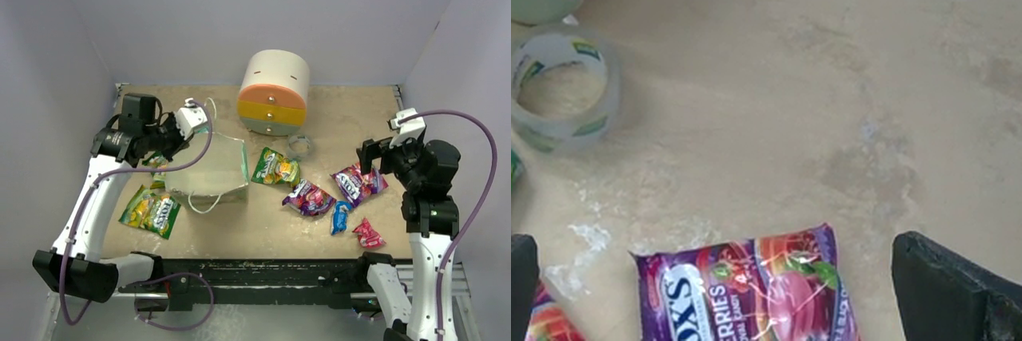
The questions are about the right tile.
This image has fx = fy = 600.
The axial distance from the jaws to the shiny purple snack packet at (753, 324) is 9.7 centimetres.
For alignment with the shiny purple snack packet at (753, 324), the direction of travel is right.
